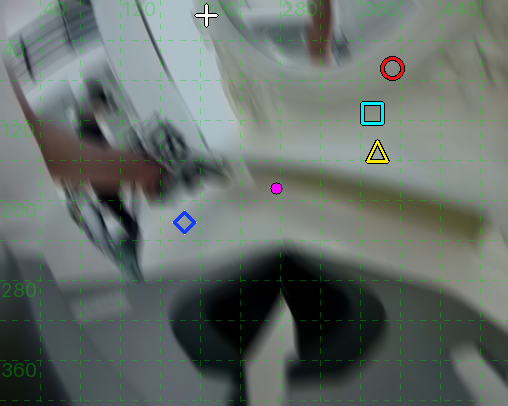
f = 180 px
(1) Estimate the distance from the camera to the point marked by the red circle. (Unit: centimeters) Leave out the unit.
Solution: 12.4
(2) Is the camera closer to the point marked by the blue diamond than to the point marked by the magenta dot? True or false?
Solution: false
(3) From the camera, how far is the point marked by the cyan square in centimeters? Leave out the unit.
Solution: 19.0
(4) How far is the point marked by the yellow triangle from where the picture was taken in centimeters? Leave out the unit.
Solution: 16.8
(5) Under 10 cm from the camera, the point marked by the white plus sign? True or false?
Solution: false
